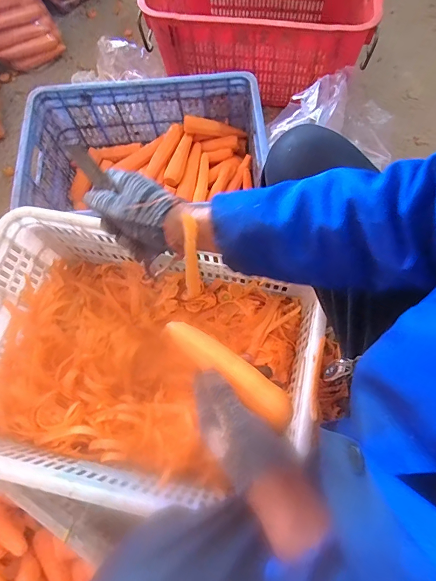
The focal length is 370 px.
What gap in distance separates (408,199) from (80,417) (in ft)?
2.132

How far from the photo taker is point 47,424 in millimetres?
698

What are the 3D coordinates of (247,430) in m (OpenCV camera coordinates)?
(0.027, 0.127, 0.348)

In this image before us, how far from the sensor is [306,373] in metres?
0.588

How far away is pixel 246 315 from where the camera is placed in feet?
2.615

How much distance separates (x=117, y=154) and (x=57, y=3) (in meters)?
0.834

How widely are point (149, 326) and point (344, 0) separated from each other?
1.158m

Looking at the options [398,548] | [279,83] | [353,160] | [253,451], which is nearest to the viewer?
[398,548]

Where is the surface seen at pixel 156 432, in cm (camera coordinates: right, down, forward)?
(-11.3, 26.3, 71.4)

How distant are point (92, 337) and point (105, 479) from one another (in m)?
0.274

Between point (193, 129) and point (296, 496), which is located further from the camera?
point (193, 129)

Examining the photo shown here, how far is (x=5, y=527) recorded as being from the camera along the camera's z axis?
0.656m

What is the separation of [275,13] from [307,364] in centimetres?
126.8

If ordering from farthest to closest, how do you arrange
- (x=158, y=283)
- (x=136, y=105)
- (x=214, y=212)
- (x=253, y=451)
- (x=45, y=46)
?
(x=45, y=46), (x=136, y=105), (x=158, y=283), (x=214, y=212), (x=253, y=451)

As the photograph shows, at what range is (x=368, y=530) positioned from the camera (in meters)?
0.248

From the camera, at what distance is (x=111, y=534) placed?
635 mm

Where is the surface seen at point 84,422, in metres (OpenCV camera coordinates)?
(-0.242, 0.237, 0.698)

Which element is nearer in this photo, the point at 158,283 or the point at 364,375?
the point at 364,375

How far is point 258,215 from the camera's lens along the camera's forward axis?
14.63 inches

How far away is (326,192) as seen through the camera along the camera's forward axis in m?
0.365

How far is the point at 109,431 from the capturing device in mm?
697

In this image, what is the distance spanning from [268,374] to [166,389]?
382 mm
